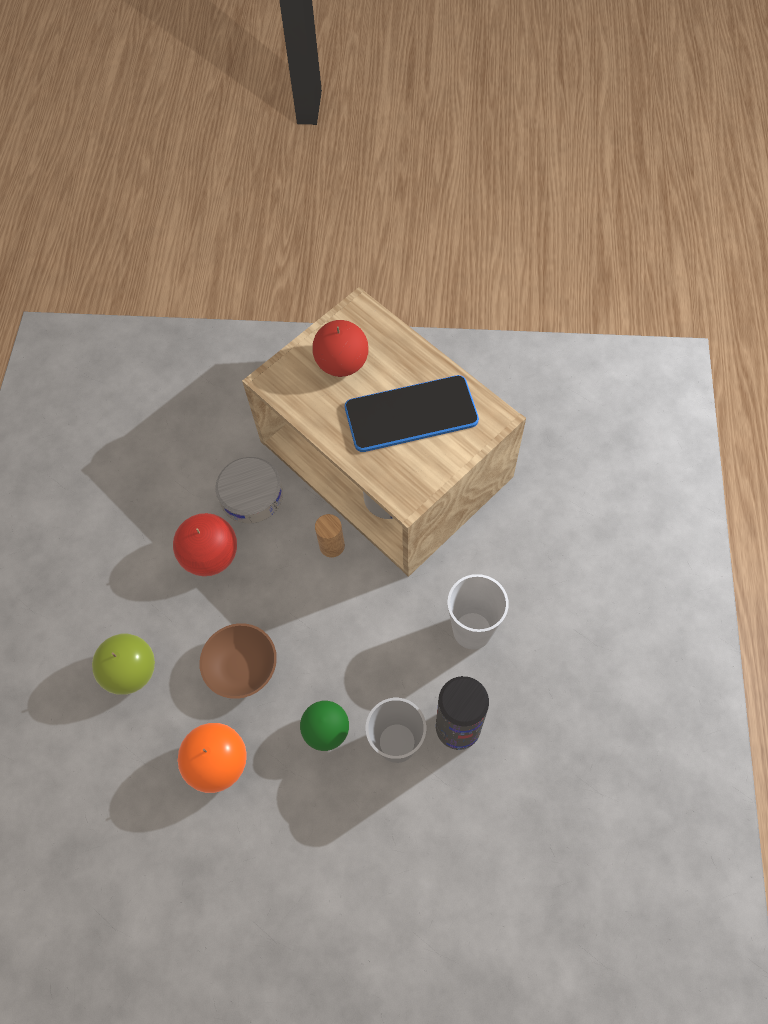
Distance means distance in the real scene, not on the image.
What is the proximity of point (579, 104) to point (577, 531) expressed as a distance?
1894 millimetres

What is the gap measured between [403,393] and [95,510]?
0.447 meters

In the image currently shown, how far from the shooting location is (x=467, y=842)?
100.2 cm

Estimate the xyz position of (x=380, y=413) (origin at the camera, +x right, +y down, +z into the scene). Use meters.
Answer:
(-0.004, -0.117, 1.063)

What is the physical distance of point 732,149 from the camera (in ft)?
8.197

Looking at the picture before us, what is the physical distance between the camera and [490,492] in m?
1.165

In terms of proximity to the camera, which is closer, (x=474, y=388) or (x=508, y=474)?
(x=474, y=388)

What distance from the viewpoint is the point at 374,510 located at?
1.152 meters

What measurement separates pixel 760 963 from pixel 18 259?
7.577 feet

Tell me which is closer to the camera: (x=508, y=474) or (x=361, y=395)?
(x=361, y=395)

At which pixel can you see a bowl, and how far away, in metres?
(238,661), 1.096 metres

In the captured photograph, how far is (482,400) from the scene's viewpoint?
3.533ft

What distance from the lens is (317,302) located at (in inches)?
90.97

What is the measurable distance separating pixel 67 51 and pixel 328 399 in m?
2.288

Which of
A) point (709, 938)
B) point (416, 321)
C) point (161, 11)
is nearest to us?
point (709, 938)

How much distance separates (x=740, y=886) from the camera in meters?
0.975

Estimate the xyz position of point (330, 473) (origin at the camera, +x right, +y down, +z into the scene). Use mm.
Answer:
(-71, -51, 1199)

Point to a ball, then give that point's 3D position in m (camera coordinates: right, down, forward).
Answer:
(324, 725), at (-0.067, 0.239, 1.007)

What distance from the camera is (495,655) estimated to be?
109.4 cm
